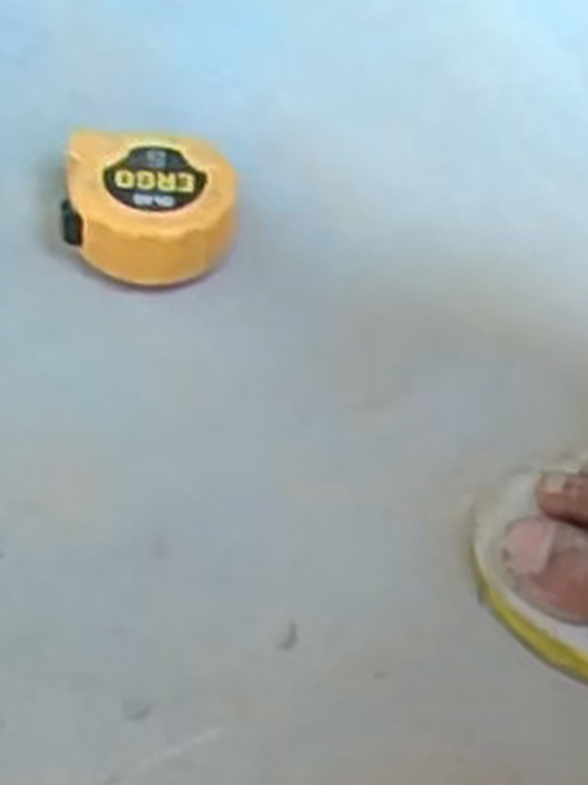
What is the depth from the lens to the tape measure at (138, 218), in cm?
56.8
